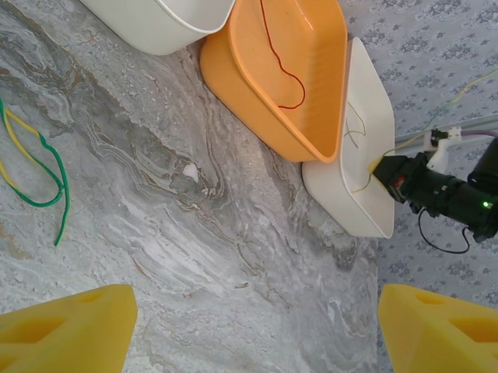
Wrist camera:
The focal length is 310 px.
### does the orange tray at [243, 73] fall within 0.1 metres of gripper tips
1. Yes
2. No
2. No

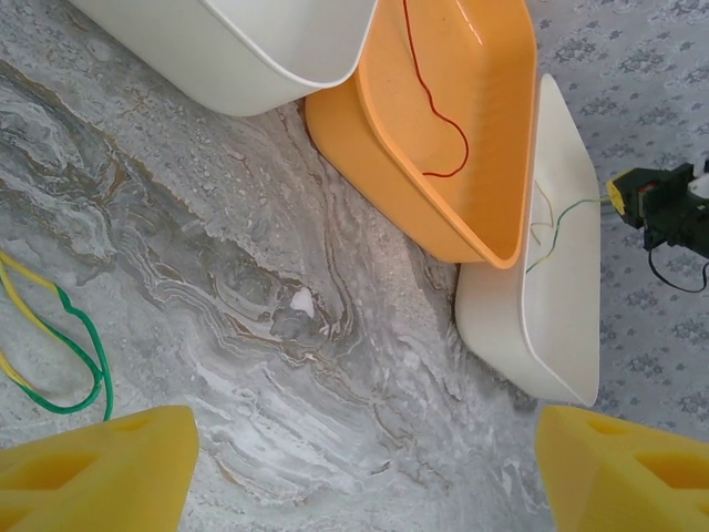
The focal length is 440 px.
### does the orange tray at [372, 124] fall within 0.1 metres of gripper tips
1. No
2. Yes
1. No

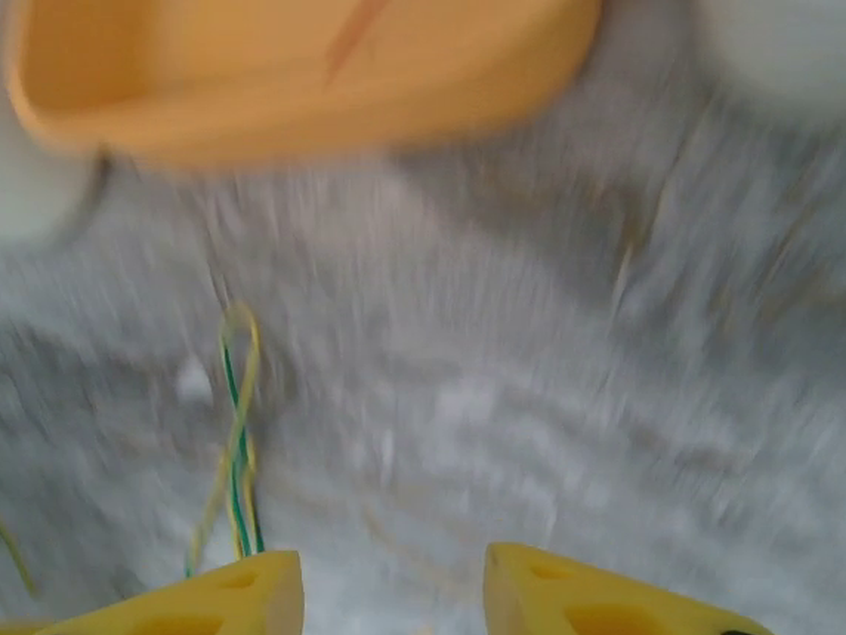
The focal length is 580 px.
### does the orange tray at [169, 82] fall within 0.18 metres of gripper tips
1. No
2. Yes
1. No

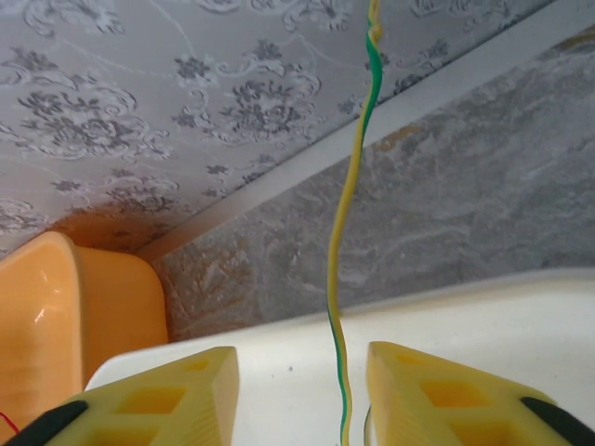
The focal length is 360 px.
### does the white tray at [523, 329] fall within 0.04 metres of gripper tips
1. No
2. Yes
1. No

